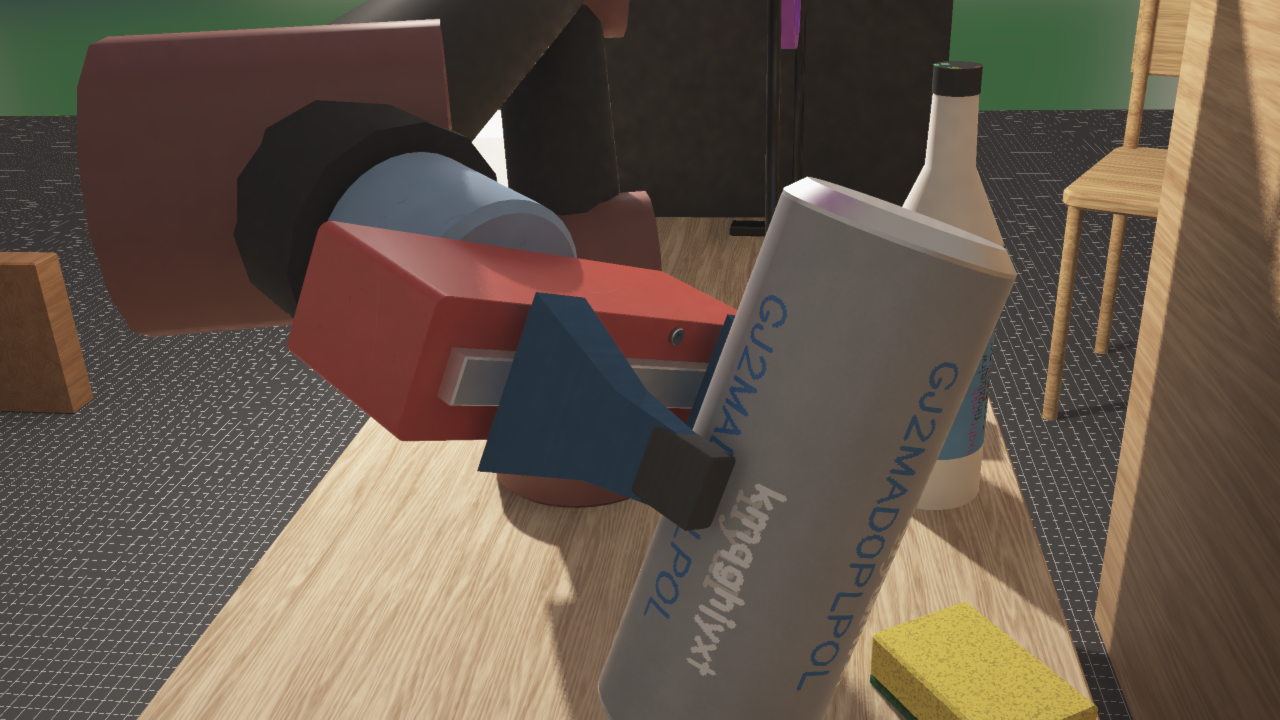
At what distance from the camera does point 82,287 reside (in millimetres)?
3147

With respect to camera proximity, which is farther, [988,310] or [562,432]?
[562,432]

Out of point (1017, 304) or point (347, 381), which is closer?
point (347, 381)

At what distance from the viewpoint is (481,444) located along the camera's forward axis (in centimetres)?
90.8

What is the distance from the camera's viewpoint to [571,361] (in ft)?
0.824

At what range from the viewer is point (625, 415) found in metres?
0.245

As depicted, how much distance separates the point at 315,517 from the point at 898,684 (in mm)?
431

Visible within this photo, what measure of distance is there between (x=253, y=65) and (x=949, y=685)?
44.0 cm

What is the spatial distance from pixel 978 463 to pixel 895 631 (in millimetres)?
219

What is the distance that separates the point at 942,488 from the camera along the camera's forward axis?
78.9 centimetres

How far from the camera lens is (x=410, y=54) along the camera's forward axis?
36.9cm

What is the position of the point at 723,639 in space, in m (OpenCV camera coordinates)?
(0.018, 0.060, 0.242)

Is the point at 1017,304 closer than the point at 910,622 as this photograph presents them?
No

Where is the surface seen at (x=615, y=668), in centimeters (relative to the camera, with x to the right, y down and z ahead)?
(-0.6, 7.2, 26.3)

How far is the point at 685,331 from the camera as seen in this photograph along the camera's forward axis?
0.310 m

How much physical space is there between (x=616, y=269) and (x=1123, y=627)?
138.9cm

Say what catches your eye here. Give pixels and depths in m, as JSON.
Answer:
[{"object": "can", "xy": [812, 456], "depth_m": 0.231}]

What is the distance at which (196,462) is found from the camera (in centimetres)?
218.3
